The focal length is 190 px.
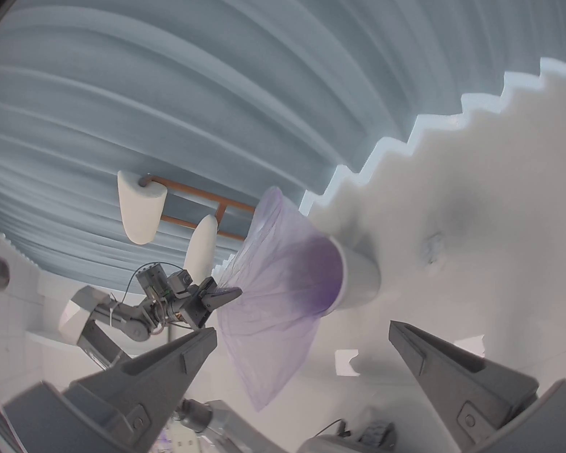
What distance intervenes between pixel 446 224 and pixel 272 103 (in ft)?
1.94

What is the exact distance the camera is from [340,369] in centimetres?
53.8

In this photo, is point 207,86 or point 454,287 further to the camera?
point 207,86

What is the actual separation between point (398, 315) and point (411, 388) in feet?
0.73

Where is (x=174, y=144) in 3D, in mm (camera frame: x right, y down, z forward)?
(-388, -292, 602)

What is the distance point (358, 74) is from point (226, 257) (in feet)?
4.63

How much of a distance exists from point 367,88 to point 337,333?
0.79 meters

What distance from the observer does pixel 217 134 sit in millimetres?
549

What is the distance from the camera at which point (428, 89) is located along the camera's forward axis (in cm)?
40.5

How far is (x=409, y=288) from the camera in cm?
45.9

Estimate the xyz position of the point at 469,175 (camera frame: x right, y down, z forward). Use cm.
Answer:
(54.7, -16.3, 39.3)

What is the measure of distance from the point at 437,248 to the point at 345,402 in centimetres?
59.8

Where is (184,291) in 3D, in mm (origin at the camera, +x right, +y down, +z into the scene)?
(-173, 109, 300)

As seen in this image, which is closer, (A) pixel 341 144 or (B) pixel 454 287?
(B) pixel 454 287

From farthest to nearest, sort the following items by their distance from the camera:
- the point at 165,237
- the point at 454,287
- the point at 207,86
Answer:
1. the point at 165,237
2. the point at 207,86
3. the point at 454,287

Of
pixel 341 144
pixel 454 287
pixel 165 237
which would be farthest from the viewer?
pixel 165 237

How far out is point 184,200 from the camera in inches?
35.40

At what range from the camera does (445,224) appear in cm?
42.7

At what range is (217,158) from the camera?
27.82 inches

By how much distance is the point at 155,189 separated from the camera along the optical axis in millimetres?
588

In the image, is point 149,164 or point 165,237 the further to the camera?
point 165,237

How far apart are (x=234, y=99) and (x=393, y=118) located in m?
0.50

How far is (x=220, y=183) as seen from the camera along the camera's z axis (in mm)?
748
